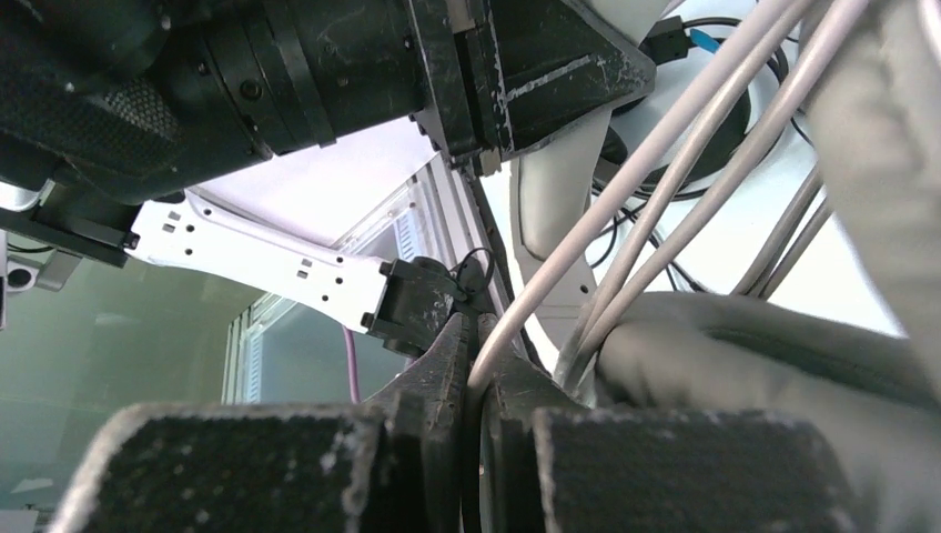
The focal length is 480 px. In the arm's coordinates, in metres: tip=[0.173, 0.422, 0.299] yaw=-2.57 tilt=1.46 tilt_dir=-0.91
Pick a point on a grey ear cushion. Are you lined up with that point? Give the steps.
Grey ear cushion: pixel (873, 102)
Going straight down, the gripper lands at: (723, 455)
Error right in the image ≈ 0.103 m
Error up in the image ≈ -0.007 m (as if seen from straight overhead; perspective puts the point's pixel above the landing spot)
Image right, in the arm's axes = (cos(yaw), sin(yaw)) = (cos(-2.57), sin(-2.57)) = (-0.841, -0.541)
Image up, in the arm's axes = (-sin(yaw), cos(yaw)) = (0.541, -0.841)
Move = error right * image right + error up * image up = 0.103 * (-0.841, -0.541) + (-0.007) * (0.541, -0.841) = (-0.090, -0.050) m
Goal = tip + move = (0.173, 0.422) + (-0.090, -0.050) = (0.083, 0.372) m
Length of the move = sqrt((-0.090)^2 + (-0.050)^2) = 0.103 m
Lined up (within 0.02 m)? 0.103 >= 0.02, so no
